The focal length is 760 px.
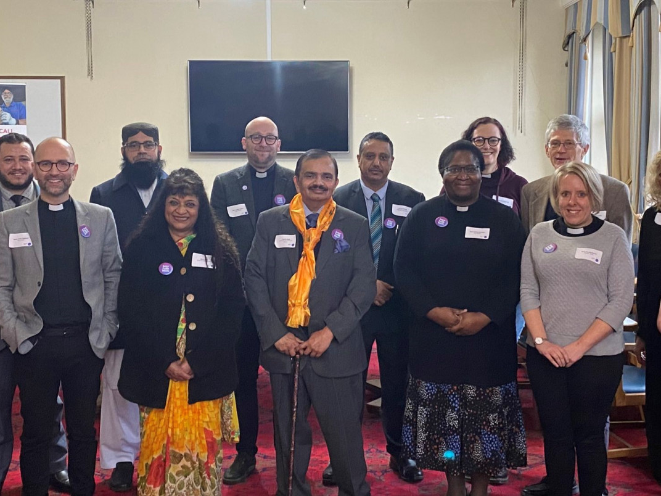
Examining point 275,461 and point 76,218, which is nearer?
point 76,218

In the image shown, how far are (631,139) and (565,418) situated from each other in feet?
12.3

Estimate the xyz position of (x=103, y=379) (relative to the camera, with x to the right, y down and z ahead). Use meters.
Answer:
(-1.09, 0.64, 3.75)

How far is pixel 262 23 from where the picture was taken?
7.55 meters

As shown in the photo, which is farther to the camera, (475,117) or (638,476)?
(475,117)

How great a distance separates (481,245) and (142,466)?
1593 millimetres

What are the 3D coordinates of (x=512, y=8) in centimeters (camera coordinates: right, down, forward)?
(181, -238, 753)

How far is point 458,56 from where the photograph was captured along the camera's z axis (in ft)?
24.8

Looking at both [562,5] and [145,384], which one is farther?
[562,5]

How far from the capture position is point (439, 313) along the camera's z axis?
3.01 m

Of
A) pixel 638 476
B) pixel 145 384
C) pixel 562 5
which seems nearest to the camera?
pixel 145 384

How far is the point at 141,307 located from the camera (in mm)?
2969

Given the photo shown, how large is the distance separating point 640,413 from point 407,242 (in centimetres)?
216

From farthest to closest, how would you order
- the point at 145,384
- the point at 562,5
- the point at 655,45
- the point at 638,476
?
the point at 562,5
the point at 655,45
the point at 638,476
the point at 145,384

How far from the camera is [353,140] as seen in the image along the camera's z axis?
7.65 m

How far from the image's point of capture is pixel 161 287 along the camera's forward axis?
295 cm

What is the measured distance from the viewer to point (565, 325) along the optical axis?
9.37 ft

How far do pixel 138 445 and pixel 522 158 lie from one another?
528 centimetres

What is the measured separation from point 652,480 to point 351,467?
149 centimetres

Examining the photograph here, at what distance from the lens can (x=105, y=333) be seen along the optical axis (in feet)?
10.2

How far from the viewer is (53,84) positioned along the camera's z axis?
752cm

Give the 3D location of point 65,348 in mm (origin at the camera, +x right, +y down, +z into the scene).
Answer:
(-1037, 393, 3048)

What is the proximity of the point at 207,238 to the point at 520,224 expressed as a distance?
1.27 metres
